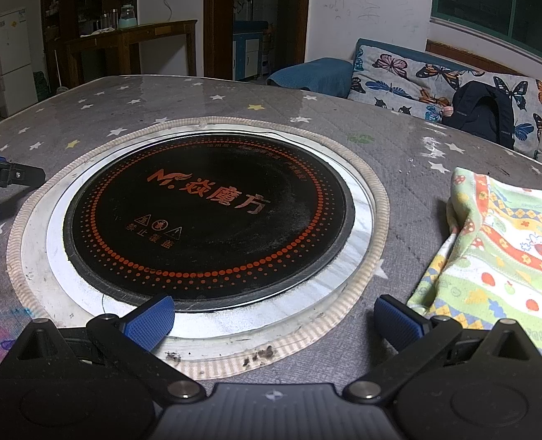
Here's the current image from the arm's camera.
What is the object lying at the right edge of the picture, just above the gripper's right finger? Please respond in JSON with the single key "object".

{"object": "patterned cloth"}

For this image, determine the depth of the round cooktop at [208, 220]. Measure in centimetres.

21.2

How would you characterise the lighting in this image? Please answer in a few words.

Adequate, fairly soft indoor lighting.

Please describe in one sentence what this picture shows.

A robotic gripper with blue-padded fingers is positioned before a round black cooktop on a grey, star-patterned surface, with a colourful patterned cloth to the right and furniture in the background.

What is the distance between the round cooktop at [208, 220] and pixel [247, 133], measured point to point (centimetres)?

15.8

